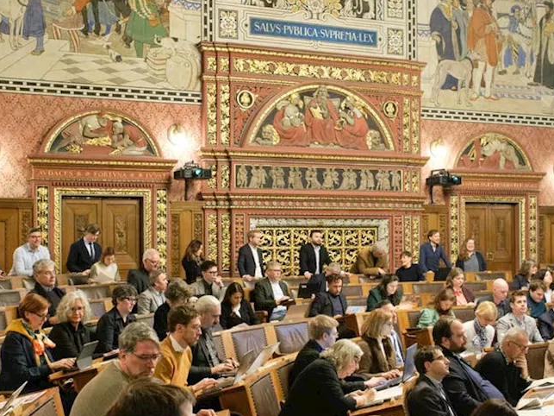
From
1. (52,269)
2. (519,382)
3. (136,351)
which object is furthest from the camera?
(52,269)

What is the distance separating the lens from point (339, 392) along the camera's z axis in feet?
17.2

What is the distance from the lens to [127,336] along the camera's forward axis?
14.3 feet

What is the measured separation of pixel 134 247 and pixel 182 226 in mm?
934

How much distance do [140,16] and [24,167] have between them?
3.38m

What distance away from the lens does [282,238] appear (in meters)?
14.6

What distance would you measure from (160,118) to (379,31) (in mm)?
4989

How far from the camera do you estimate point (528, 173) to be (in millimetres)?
17141

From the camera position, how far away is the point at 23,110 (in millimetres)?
13014

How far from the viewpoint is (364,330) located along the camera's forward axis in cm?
707

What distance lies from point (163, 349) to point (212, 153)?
8944mm

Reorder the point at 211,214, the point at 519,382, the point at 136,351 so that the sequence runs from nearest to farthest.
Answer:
the point at 136,351
the point at 519,382
the point at 211,214

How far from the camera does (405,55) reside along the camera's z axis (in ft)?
52.7

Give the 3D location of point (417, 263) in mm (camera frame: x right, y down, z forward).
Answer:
(2566, 1023, 14177)

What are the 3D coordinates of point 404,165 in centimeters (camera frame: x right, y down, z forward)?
(258, -86, 1581)

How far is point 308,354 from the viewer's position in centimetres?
593

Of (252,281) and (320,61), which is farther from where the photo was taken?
(320,61)

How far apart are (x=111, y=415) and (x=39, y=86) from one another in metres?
11.4

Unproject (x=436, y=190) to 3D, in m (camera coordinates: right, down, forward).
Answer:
(3.33, -0.36, 16.32)

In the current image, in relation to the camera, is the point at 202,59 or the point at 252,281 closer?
the point at 252,281

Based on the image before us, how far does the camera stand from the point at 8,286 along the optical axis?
33.5 feet

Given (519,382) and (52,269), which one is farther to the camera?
(52,269)

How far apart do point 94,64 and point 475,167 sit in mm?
8313
